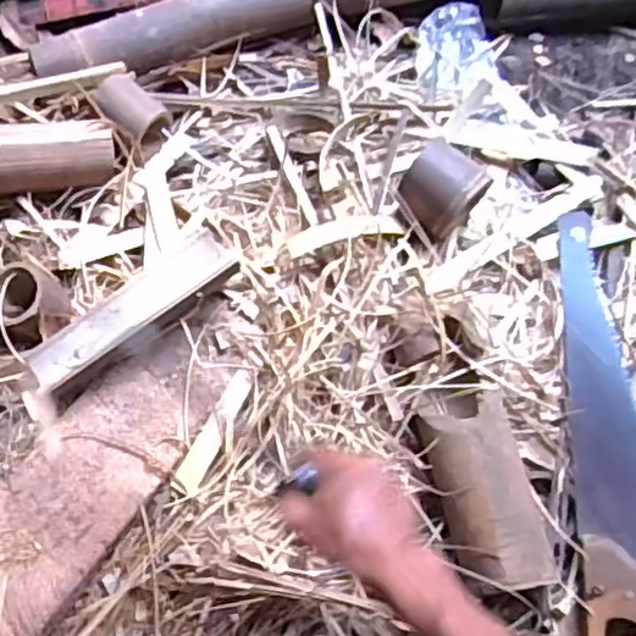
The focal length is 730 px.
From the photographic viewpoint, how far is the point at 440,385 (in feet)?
2.47

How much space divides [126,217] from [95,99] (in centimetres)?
14.7

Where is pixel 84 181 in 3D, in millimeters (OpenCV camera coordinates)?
(-272, -156, 842)

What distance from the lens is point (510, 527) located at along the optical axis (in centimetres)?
68.5

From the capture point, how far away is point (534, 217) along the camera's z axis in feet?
2.96

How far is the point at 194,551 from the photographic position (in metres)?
0.66

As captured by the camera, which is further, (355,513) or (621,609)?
(621,609)

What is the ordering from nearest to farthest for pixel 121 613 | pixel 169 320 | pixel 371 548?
1. pixel 371 548
2. pixel 121 613
3. pixel 169 320

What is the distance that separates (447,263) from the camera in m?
0.90

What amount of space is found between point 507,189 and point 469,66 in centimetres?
20.9

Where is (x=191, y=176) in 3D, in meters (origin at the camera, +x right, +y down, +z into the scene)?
(-0.158, -0.169, 0.905)

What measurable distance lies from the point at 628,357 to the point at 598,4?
1.738ft

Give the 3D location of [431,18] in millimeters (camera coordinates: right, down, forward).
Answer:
(138, -378, 1027)

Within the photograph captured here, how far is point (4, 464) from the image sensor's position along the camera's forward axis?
0.68m

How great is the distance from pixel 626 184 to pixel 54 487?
71.5cm

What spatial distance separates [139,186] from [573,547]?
0.60m

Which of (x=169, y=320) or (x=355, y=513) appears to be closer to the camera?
(x=355, y=513)

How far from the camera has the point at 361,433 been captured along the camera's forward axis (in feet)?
2.39

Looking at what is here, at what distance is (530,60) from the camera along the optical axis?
3.522ft

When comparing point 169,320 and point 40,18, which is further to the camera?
point 40,18

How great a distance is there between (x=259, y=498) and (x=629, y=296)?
0.47m

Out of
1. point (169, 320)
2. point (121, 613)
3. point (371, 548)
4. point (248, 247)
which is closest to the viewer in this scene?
point (371, 548)

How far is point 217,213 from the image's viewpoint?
844 mm
